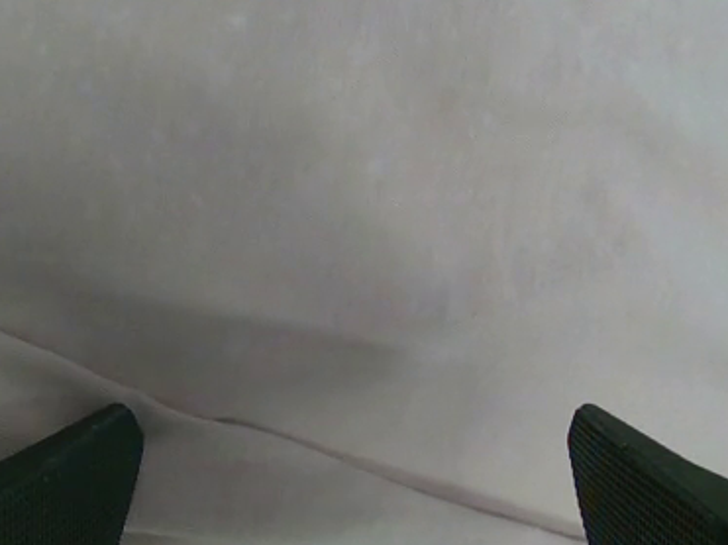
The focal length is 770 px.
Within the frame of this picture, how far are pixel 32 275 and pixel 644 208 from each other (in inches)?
5.84

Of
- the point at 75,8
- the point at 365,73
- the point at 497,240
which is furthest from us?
the point at 497,240

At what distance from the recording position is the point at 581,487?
0.139 meters

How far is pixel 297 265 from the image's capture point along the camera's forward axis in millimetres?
162

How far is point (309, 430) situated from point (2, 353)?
0.065 meters

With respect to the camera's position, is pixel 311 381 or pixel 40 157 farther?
pixel 311 381

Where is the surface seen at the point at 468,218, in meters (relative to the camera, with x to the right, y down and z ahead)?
(0.024, -0.012, 0.178)

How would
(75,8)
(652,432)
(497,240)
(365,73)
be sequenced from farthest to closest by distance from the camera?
(652,432) > (497,240) > (365,73) > (75,8)

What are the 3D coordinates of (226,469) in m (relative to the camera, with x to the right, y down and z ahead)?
(-0.029, 0.042, 0.162)

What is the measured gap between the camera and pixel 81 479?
0.398 feet

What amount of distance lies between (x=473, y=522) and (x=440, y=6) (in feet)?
0.409

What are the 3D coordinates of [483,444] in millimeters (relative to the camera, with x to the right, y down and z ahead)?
(30, 44, 192)

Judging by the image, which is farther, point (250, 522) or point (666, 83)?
point (666, 83)

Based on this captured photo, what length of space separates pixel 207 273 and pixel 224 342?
0.049ft

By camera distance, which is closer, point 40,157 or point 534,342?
point 40,157

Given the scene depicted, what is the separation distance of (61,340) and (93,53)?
0.052 m

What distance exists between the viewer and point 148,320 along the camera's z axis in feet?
0.494

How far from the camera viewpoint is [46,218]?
0.459ft

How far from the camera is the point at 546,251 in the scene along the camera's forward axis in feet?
0.622

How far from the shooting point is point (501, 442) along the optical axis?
0.636 ft

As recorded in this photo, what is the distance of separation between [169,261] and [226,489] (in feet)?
0.167

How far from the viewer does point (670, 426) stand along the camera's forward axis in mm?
220

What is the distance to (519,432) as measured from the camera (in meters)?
0.196
